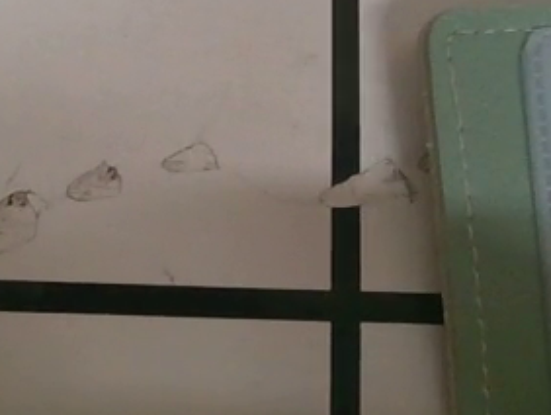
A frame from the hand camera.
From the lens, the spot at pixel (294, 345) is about 0.102 m away.
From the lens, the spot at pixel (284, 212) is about 0.103 m away.
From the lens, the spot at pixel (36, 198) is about 0.098 m away.
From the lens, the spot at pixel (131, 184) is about 0.100 m away.
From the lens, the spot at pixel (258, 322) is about 0.102 m away.
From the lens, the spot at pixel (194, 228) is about 0.101 m away.
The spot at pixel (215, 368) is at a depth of 0.100 m.
